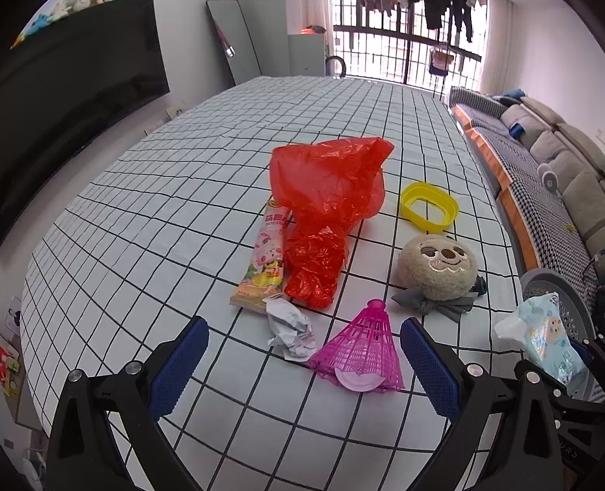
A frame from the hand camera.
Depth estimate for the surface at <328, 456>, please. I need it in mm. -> 118 millimeters
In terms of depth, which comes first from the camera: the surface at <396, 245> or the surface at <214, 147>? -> the surface at <396, 245>
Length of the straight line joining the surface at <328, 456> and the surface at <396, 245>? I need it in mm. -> 207 millimeters
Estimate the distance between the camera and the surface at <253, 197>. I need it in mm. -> 297 millimeters
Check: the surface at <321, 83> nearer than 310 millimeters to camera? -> no
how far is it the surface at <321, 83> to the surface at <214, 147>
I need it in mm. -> 576 millimeters
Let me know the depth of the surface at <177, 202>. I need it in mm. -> 303 millimeters
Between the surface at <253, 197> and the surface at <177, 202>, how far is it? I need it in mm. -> 114 millimeters
